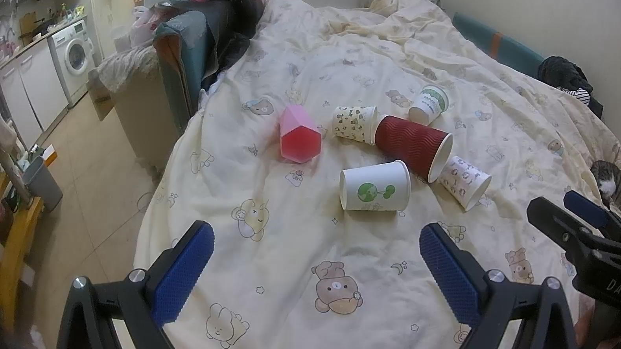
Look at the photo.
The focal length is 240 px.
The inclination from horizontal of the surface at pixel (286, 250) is 0°.
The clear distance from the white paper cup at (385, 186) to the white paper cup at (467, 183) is 9 centimetres.
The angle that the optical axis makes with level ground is 48°.
